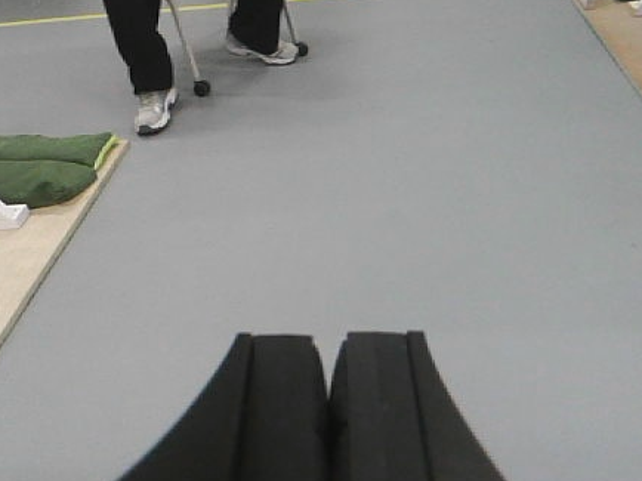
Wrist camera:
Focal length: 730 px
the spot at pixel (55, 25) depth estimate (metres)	3.4
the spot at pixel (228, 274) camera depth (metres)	1.6
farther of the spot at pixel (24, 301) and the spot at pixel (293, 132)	spot at pixel (293, 132)
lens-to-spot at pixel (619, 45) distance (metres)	2.4
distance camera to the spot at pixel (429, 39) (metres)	2.7
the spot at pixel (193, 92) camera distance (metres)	2.5
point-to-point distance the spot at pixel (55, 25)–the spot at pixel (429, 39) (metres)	1.8
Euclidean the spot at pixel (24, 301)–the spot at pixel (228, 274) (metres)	0.4
